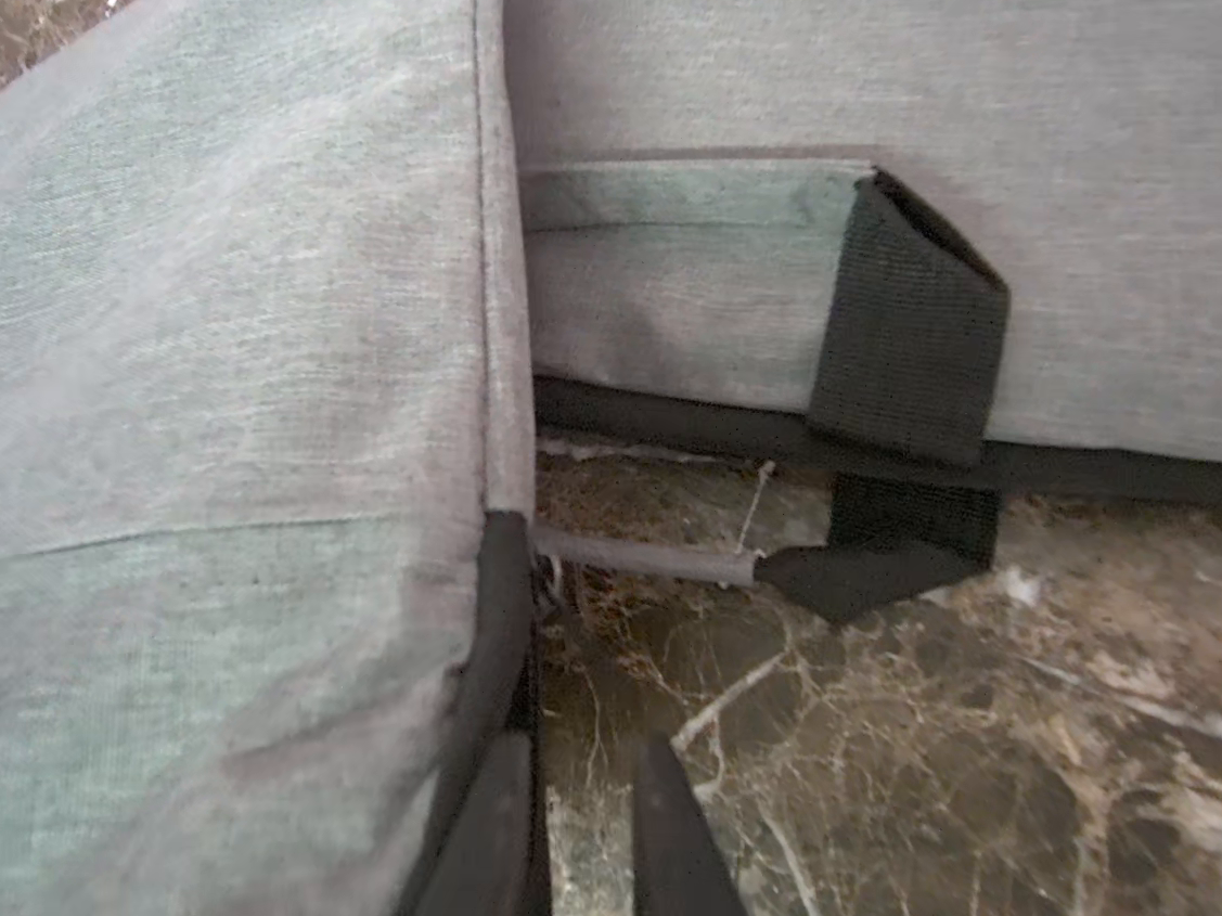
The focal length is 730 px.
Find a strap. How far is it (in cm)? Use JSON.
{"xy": [917, 320], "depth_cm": 16.7}
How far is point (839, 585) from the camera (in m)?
0.181
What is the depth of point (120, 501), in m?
0.133
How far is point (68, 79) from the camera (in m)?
0.234
